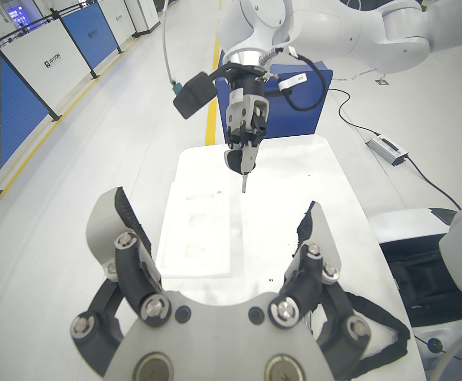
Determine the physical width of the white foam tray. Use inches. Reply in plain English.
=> I'd say 7.7 inches.
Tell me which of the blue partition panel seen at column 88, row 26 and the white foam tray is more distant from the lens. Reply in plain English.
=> The blue partition panel is further.
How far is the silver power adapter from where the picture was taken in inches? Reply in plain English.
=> I'd say 48.0 inches.
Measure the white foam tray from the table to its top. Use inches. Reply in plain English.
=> It's 1.6 inches tall.
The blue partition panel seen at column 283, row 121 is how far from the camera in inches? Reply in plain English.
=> It's about 27.9 inches away.
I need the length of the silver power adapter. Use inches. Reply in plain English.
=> 11.1 inches.
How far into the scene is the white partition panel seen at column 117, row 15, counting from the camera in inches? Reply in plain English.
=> Maybe 153.6 inches.
